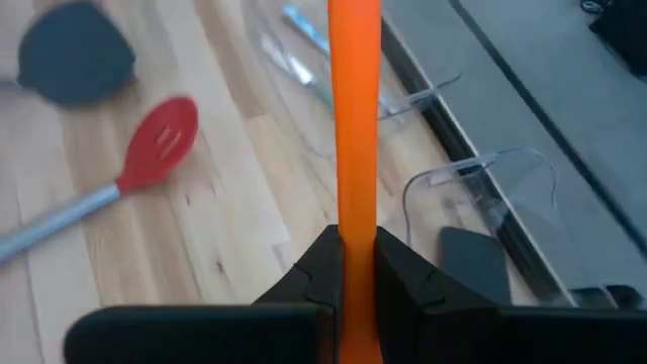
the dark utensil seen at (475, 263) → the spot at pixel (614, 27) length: 2.55 m
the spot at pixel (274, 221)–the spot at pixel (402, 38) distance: 0.33 m
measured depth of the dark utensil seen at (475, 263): 0.37 m
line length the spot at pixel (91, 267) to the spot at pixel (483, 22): 2.39 m
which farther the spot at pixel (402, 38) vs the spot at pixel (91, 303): the spot at pixel (402, 38)
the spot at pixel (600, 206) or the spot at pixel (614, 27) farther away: the spot at pixel (614, 27)
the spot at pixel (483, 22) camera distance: 2.05 m
